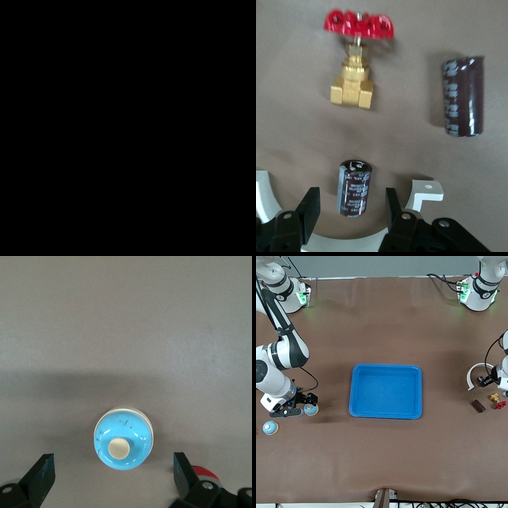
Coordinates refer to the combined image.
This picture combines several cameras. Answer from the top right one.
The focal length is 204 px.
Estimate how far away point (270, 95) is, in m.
0.195
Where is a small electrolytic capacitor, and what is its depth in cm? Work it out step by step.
Position in the image: (354, 187)
Edge pixels: (348, 217), (356, 160)
Size in pixels = √((356 − 348)² + (217 − 160)²) = 58 px
Physical size ≈ 5.3 cm
Depth = focal length × physical size ÷ size in pixels = 204 × 5.3 ÷ 58 = 18.6 cm
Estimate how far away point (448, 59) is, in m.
0.176
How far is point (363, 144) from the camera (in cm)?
20.1
